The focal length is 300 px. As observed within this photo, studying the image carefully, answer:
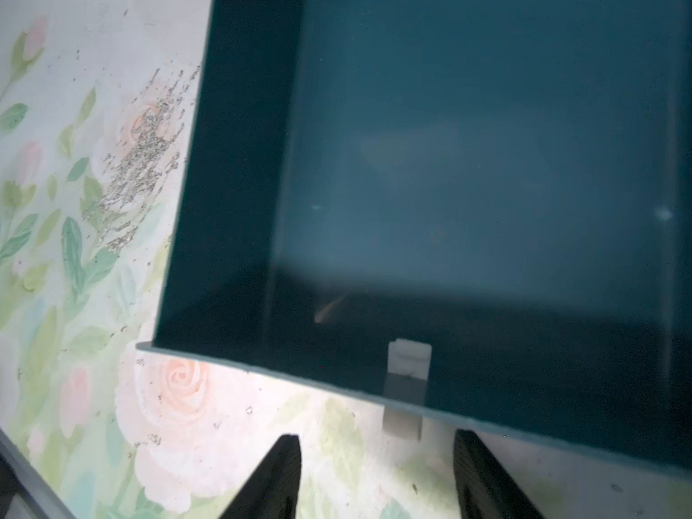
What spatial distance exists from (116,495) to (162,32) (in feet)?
1.00

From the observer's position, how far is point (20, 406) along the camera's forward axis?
0.25m

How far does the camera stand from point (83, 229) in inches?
9.96

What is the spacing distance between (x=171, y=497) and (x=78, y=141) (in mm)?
268

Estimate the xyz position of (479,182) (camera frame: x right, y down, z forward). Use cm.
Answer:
(6.0, -3.2, 13.3)

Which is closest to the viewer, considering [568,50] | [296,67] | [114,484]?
[568,50]

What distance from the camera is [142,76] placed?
25.5cm

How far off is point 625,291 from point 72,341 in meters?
0.33

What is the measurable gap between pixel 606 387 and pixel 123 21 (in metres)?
0.40

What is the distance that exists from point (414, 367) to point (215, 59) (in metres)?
0.14

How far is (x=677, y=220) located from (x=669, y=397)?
0.196ft

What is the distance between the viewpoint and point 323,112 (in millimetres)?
166

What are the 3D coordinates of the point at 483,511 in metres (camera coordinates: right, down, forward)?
(0.032, 0.055, 0.067)

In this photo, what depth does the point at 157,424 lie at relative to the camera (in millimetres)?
191

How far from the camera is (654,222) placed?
0.11 metres

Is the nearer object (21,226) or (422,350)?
(422,350)

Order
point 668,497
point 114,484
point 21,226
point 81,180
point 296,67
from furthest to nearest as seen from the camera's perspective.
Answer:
point 21,226
point 81,180
point 114,484
point 296,67
point 668,497

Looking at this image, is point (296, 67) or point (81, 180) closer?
point (296, 67)

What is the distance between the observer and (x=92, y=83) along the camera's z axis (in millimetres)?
281

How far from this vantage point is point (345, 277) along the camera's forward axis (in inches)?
5.91

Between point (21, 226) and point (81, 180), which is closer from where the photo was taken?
point (81, 180)

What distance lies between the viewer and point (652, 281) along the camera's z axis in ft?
0.34

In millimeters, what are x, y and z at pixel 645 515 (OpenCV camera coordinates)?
(106, 84, 96)
